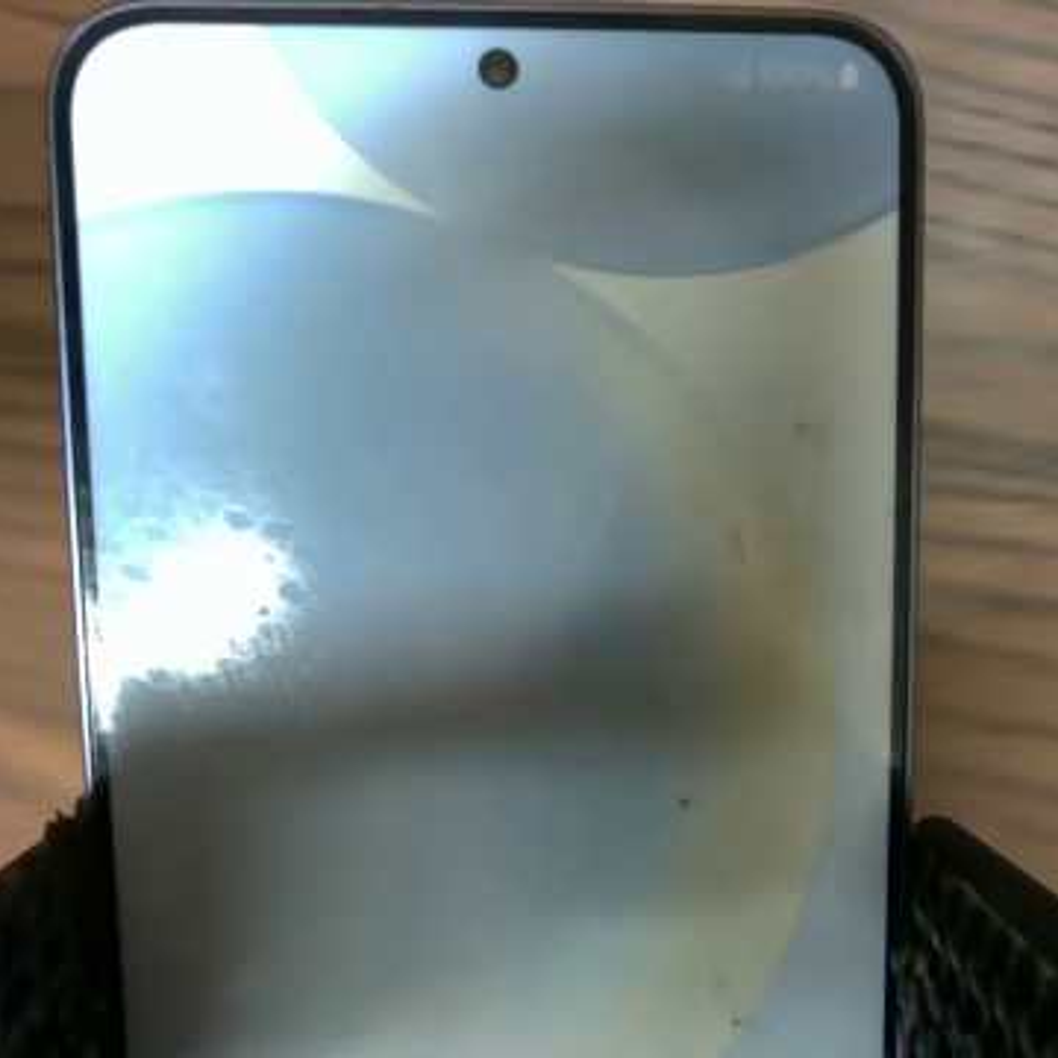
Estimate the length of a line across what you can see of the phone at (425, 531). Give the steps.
True size ~ 7.8 cm
Edges: (74, 531), (912, 531)
Size in pixels = 912 - 74 = 838 px
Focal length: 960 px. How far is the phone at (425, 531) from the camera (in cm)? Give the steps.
Depth = focal length * true size / size in pixels = 960 * 7.8 / 838 = 8.9 cm
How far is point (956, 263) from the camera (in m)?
0.129
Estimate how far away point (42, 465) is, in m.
0.164
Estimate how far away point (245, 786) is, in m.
0.086
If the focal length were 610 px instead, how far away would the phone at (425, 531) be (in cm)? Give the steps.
Depth = focal length * true size / size in pixels = 610 * 7.8 / 838 = 5.7 cm
